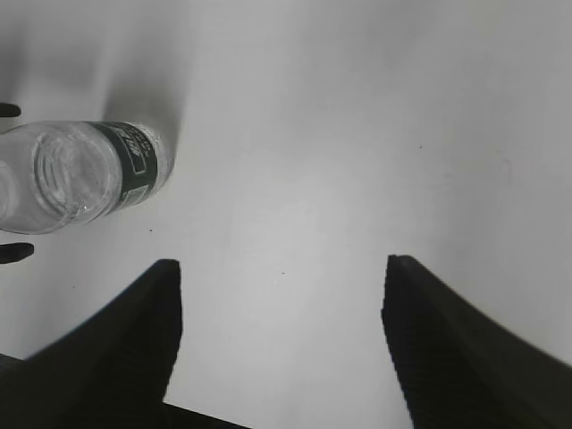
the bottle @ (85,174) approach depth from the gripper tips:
10 centimeters
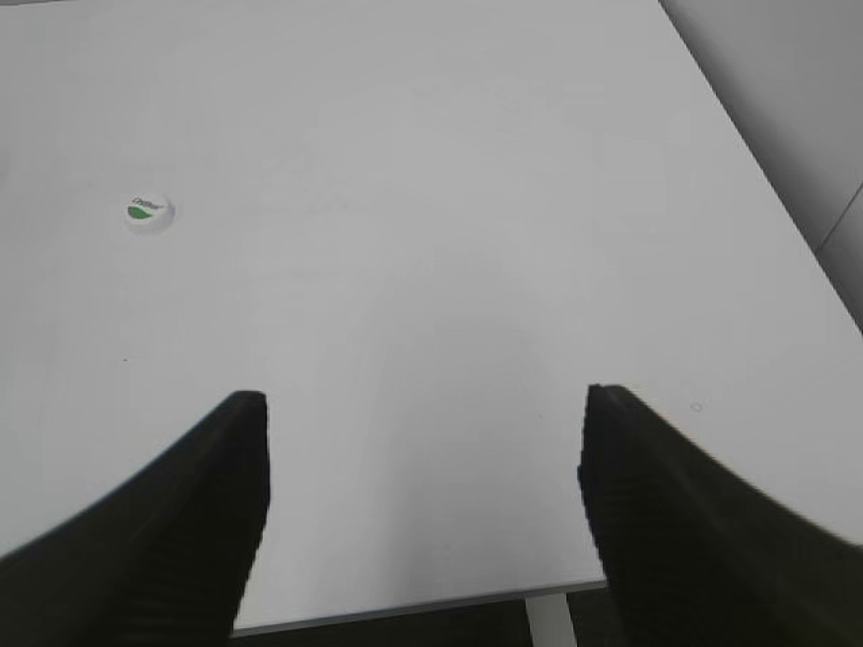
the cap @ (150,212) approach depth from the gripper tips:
36 centimeters
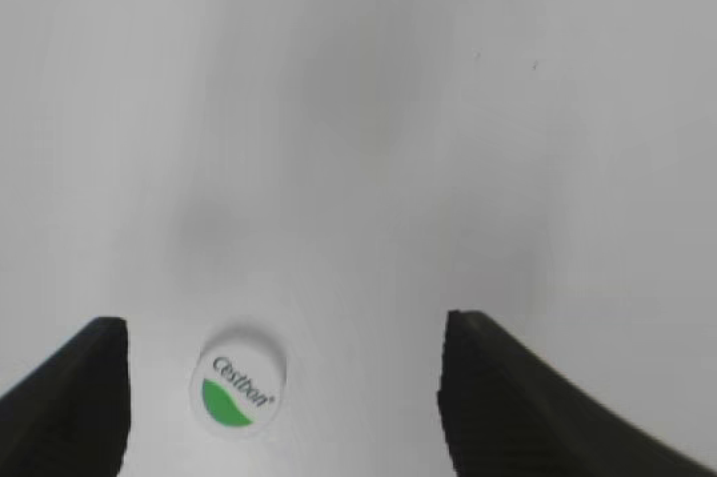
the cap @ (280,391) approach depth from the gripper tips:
8 centimeters
